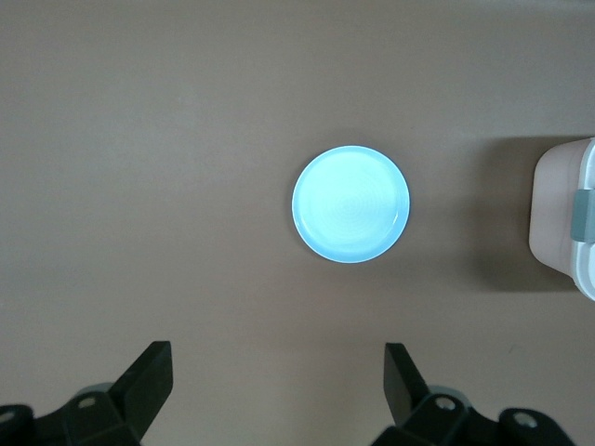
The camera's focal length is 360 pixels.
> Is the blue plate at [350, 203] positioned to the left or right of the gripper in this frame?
right
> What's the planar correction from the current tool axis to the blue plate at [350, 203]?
right 3.5 inches / up 2.5 inches
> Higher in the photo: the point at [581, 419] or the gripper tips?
the gripper tips
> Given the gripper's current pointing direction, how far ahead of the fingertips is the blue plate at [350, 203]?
16.7 inches
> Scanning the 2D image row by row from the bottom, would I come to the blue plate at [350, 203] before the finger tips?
no
